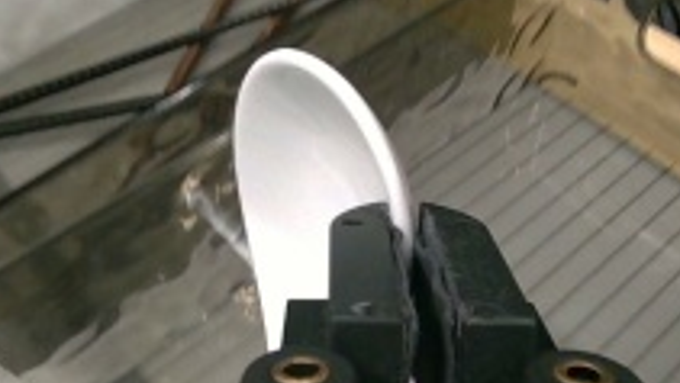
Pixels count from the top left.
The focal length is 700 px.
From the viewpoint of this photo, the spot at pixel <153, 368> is 0.235 m away.
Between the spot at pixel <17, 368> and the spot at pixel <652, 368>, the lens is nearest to the spot at pixel <17, 368>.
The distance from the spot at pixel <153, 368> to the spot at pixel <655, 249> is 0.184 m.
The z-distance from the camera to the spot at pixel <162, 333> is 0.240 m.
